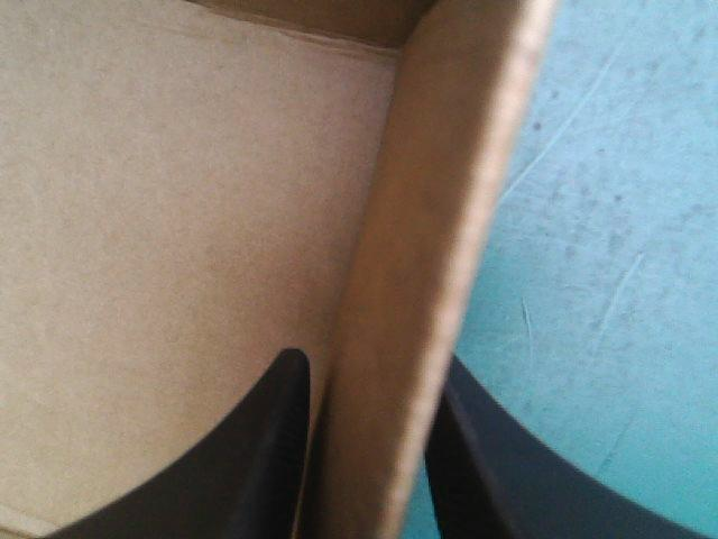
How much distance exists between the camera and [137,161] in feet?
0.522

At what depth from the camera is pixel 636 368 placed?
16.7 cm

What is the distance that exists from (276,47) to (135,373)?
0.106 metres

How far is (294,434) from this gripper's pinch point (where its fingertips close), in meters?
0.027

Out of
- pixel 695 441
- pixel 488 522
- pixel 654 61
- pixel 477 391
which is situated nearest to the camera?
pixel 488 522

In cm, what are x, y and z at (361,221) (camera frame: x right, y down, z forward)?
(0.1, -0.6, 15.9)

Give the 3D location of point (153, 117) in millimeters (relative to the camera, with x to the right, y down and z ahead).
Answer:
(-57, -35, 156)

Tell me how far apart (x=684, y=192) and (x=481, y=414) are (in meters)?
0.106

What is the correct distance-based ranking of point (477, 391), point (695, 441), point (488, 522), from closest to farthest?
1. point (488, 522)
2. point (477, 391)
3. point (695, 441)

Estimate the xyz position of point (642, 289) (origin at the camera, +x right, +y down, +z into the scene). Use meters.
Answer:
(0.083, 0.013, 0.163)

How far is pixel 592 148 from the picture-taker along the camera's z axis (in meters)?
0.156

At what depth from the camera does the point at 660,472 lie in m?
0.173

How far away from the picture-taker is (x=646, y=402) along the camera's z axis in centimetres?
16.9

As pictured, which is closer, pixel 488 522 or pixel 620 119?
pixel 488 522

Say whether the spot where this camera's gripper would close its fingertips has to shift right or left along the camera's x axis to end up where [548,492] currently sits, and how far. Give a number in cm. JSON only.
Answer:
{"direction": "right", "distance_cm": 2.2}

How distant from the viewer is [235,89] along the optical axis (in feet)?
0.504

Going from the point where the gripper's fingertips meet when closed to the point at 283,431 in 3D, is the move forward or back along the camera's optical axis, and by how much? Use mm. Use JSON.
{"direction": "back", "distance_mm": 34}

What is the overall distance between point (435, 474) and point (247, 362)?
80 mm

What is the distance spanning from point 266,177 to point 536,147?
77mm

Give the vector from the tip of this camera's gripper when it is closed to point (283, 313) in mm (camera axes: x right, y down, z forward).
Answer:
(-24, -11, 44)

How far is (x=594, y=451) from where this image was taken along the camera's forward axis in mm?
173

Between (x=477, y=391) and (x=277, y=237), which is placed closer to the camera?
(x=477, y=391)

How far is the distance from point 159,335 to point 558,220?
123mm

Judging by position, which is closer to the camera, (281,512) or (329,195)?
(281,512)

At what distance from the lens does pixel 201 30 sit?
0.151 metres

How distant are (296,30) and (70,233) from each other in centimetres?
8.8

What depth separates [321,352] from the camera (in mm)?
167
